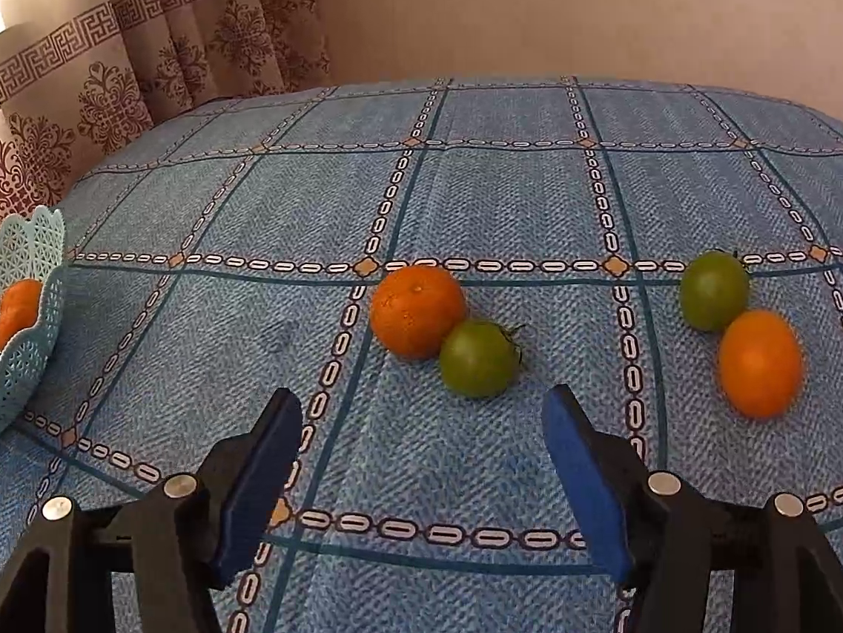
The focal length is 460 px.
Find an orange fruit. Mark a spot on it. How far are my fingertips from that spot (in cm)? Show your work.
Where the fingertips would meet: pixel (426, 402), depth ≈ 12.9 cm
Orange fruit: pixel (420, 303), depth ≈ 17.5 cm
Ahead = object depth - fingertip depth = 17.5 - 12.9 = 4.6 cm
Right of the fingertips ≈ -0.2 cm
Down from the fingertips ≈ -2.6 cm
Total distance = √(ahead² + right² + down²) = √(4.6² + (-0.2)² + (-2.6)²) = 5.3 cm
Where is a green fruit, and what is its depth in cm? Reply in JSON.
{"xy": [712, 290], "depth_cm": 16.0}
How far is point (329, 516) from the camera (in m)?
0.145
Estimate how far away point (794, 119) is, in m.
0.301
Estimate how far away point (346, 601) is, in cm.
11.9
